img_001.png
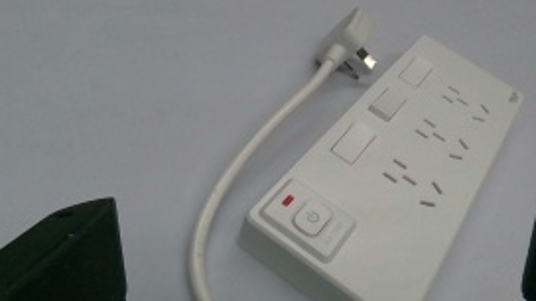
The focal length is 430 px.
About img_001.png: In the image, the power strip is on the right.
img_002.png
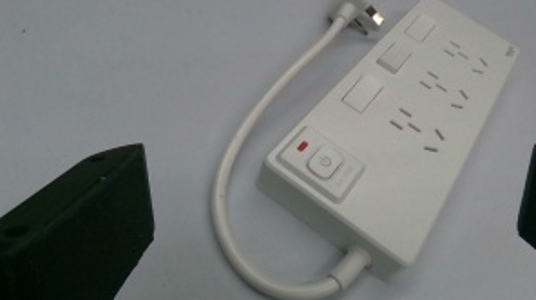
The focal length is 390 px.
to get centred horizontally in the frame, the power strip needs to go left.
